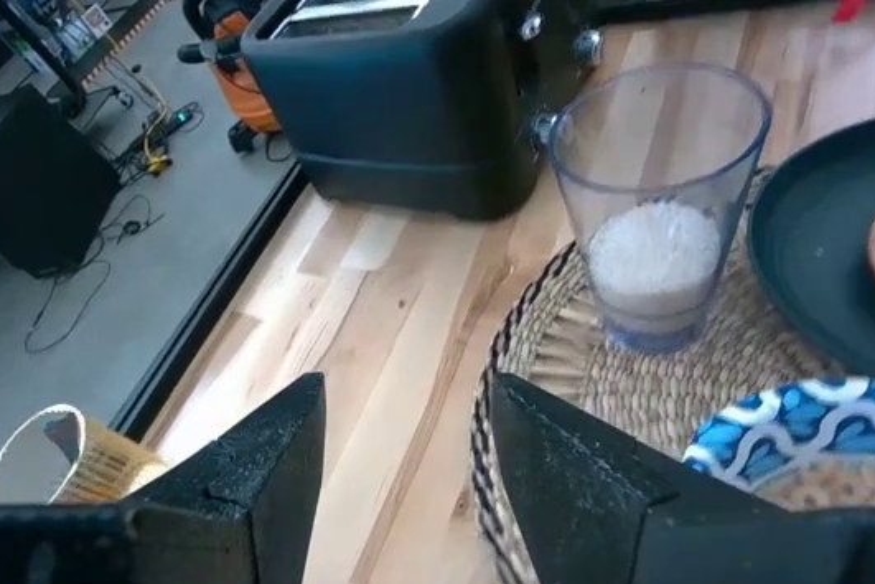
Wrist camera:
**Question:** Under 0.1 m from my fingertips to the patterned bowl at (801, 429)? (yes/no)
**Answer:** no

